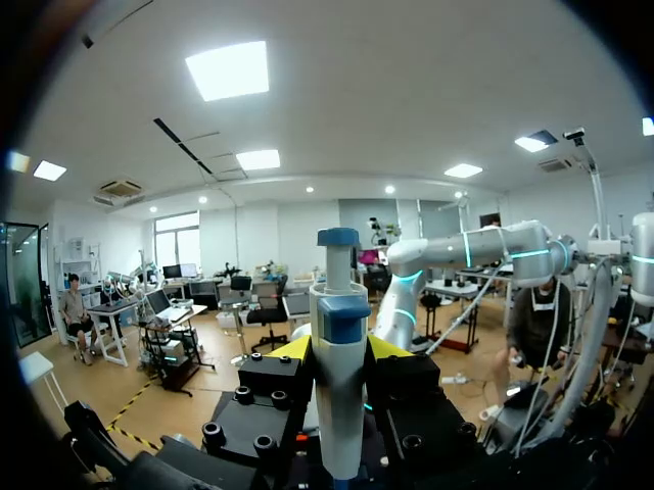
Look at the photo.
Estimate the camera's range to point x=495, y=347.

6.3 ft from the camera.

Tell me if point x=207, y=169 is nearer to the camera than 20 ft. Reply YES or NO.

YES

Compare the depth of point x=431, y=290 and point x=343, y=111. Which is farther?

Point x=431, y=290, it's more distant.

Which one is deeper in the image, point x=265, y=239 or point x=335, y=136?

It's point x=265, y=239.

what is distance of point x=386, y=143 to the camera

Somewhere near 8.8 ft.

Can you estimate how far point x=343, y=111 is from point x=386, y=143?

They're about 3.3 ft apart.

